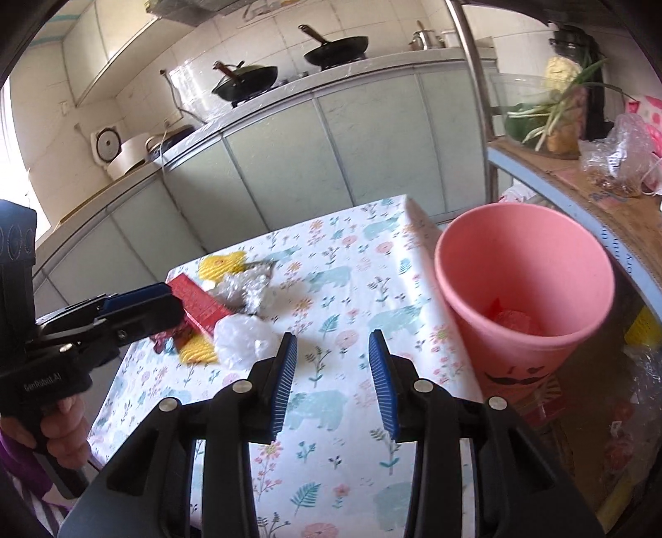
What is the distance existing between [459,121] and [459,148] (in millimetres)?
117

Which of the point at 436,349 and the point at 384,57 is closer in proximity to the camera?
the point at 436,349

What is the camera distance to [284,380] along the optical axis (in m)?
0.093

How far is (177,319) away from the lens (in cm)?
11.9

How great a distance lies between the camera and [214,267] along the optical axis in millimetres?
362

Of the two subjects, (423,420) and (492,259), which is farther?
(492,259)

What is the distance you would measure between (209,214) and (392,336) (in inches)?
43.18

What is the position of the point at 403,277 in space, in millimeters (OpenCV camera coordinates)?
(78, 4, 273)

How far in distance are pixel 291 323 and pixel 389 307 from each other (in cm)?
11.0

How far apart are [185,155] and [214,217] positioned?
1.068 feet

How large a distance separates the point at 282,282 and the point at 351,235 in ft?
0.399

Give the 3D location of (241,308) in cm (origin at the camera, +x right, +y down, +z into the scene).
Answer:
(-11.6, 4.6, 31.0)

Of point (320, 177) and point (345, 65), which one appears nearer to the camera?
point (345, 65)

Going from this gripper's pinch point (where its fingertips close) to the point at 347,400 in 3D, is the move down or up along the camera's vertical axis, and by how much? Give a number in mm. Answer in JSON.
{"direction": "down", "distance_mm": 67}

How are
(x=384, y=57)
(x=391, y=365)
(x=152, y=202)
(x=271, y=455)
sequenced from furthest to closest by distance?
(x=152, y=202), (x=384, y=57), (x=271, y=455), (x=391, y=365)

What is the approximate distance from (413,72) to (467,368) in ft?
3.203

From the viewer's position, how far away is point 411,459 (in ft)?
0.431

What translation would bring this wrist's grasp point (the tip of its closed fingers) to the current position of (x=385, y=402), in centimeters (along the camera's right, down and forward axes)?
(1.8, 0.9, -4.8)

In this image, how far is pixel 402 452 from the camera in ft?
0.455

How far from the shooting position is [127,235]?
71.7 cm

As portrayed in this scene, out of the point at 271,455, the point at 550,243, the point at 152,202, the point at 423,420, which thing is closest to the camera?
the point at 423,420

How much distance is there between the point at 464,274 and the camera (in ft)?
1.035

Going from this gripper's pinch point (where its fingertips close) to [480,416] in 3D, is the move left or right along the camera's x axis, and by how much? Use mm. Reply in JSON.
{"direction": "right", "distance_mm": 46}

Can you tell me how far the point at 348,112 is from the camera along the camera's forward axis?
0.803 meters

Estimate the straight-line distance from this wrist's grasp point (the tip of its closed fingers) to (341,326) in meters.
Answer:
0.127

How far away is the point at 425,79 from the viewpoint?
27.28 inches

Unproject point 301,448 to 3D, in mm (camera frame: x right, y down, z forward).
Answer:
(-24, 137, 165)
